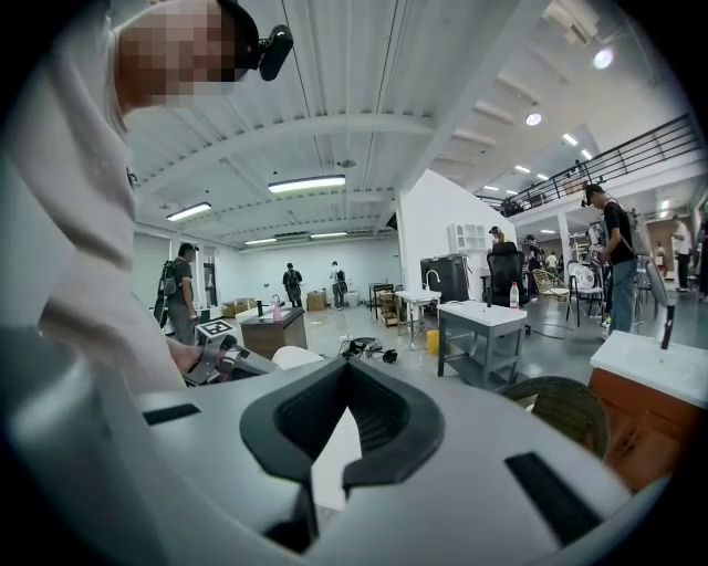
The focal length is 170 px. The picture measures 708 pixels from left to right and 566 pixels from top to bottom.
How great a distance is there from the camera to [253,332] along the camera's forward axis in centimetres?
152.0

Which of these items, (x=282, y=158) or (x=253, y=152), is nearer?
(x=253, y=152)

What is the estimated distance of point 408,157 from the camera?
2168 mm

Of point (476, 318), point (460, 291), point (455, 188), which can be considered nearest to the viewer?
point (476, 318)

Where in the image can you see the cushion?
[295,357]

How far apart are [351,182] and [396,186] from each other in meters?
0.900

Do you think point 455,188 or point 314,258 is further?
point 314,258

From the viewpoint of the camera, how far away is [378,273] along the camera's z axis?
5.387 meters

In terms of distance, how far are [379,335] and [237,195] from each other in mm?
3867

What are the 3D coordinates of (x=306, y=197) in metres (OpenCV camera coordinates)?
(-0.960, -1.744, 3.295)

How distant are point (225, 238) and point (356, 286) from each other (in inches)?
181.59

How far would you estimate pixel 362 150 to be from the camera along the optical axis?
2.034 meters

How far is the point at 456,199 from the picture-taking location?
3.656 metres

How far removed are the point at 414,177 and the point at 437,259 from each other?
4.651 ft

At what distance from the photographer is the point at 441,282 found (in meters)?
2.620

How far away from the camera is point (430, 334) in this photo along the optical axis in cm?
206.0

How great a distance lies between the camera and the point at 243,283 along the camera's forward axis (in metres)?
5.024

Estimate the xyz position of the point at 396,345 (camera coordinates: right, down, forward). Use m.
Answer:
(0.694, 1.039, 2.455)
